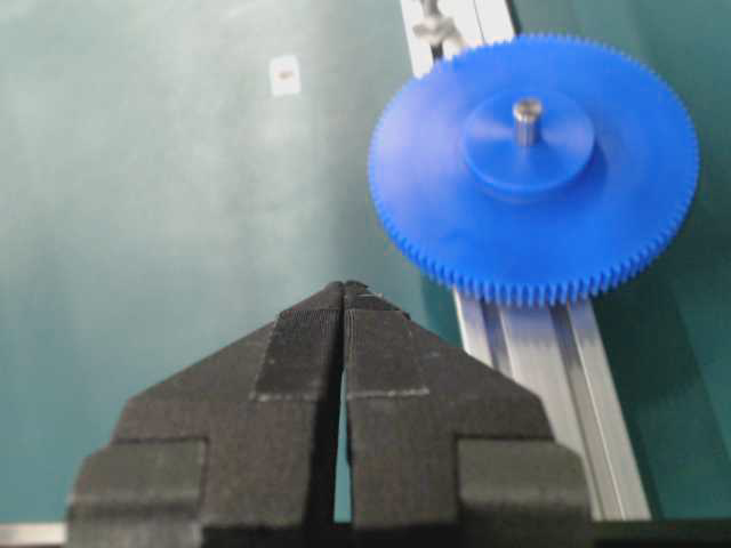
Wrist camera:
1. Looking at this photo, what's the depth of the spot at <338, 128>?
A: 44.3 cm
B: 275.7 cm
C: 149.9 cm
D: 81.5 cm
A
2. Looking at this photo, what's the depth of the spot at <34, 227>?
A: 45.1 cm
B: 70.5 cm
A
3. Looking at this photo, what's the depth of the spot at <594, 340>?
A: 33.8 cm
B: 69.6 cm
A
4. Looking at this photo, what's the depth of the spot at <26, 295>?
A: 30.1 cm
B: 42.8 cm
B
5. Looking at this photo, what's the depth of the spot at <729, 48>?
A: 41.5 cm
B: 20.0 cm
A
